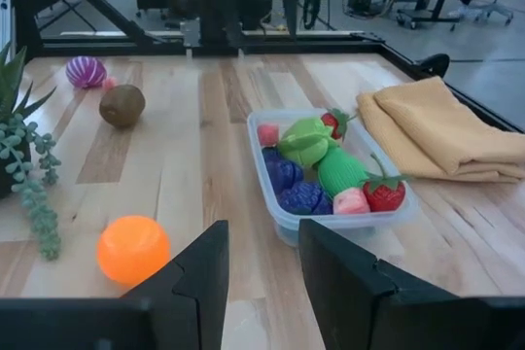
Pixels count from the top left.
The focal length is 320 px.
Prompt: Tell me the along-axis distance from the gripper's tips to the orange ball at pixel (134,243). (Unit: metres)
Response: 0.093 m

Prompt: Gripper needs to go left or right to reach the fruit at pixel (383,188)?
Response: Right

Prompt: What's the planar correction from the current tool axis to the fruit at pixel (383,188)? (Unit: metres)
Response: 0.107 m to the right / 0.040 m down

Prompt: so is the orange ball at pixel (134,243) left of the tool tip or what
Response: Yes

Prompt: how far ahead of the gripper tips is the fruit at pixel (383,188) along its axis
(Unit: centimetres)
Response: 13.4 cm

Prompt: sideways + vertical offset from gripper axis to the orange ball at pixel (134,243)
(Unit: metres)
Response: 0.080 m to the left / 0.064 m down

